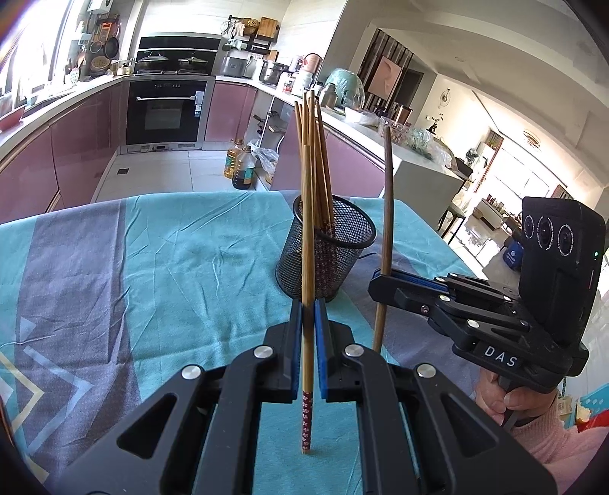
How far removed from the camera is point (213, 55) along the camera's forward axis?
5.632ft

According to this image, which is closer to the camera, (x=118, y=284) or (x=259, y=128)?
(x=118, y=284)

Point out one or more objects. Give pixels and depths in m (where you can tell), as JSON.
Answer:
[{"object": "black mesh cup", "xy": [326, 251]}, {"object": "oven", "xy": [167, 110], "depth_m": 1.647}]

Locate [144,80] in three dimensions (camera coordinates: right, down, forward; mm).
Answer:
(-1444, -1472, 1300)

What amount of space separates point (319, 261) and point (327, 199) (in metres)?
0.073

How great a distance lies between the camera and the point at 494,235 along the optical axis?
11.523ft

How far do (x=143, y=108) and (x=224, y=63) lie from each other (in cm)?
91.0

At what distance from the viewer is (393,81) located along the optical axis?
9.770 ft

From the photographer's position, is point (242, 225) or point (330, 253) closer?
point (330, 253)

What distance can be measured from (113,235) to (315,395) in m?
0.298

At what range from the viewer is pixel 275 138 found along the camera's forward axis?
1.631 meters

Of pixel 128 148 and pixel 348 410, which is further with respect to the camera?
pixel 128 148

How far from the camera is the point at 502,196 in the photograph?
4.140 m

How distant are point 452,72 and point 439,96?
0.665 metres

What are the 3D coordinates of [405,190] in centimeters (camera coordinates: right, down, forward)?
(37.2, -20.6, 80.7)

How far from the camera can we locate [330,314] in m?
0.264

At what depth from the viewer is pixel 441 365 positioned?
0.803 ft

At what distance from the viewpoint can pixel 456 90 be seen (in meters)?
3.451
